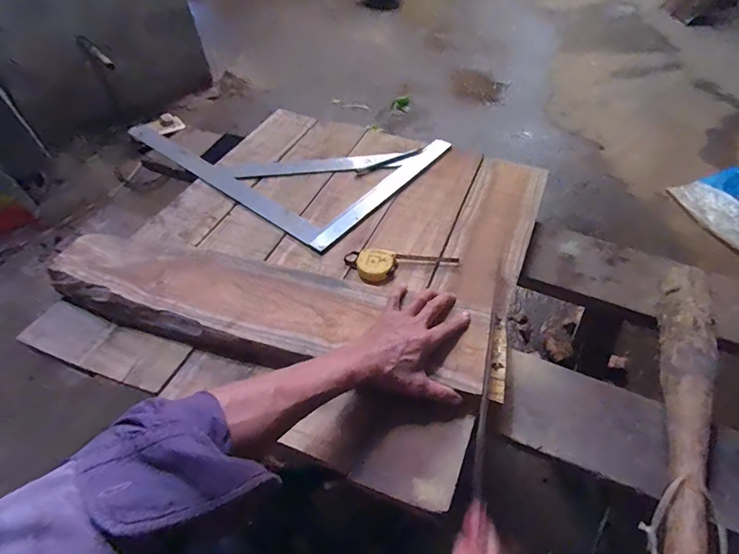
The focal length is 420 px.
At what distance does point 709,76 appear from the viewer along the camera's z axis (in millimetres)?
1969

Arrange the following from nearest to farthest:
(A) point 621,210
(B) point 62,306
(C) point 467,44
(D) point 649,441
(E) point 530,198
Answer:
(D) point 649,441, (B) point 62,306, (E) point 530,198, (A) point 621,210, (C) point 467,44

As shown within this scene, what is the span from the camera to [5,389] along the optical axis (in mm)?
1189

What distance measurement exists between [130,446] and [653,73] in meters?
2.69

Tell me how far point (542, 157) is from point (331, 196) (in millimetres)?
1256

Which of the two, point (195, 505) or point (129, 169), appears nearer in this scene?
point (195, 505)

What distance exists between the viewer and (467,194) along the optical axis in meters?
0.79

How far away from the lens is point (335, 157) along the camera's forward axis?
892 millimetres

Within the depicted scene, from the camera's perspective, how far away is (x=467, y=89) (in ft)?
6.81

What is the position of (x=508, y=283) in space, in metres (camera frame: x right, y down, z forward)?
(0.227, 0.011, 0.657)

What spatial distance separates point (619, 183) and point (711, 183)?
317 mm

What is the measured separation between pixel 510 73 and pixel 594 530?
7.077 ft

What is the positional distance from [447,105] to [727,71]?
56.55 inches

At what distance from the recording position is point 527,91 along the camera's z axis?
2115mm

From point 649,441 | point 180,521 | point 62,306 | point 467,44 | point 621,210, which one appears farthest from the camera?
point 467,44

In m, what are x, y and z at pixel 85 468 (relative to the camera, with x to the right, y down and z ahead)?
(-0.185, 0.126, 0.293)

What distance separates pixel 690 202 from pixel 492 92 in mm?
1091

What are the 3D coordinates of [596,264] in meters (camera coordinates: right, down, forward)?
(0.408, -0.022, 0.713)

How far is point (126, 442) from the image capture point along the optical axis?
30.7 cm

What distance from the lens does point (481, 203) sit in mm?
776

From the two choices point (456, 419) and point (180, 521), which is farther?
point (456, 419)

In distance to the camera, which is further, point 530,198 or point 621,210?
point 621,210

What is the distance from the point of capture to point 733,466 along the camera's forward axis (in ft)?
1.60
